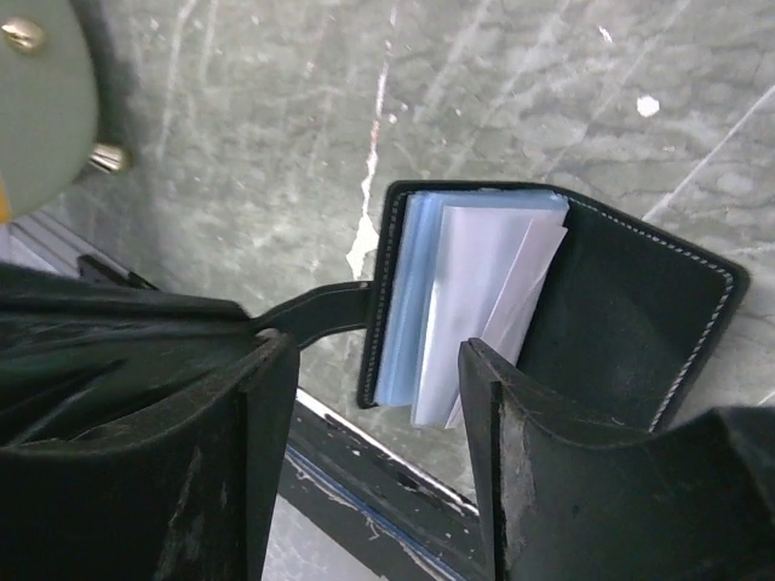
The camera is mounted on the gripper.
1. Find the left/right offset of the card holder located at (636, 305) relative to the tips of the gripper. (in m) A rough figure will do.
The left-right offset of the card holder located at (636, 305) with respect to the end effector is 0.09 metres right.
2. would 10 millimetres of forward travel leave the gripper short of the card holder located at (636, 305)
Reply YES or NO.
YES.
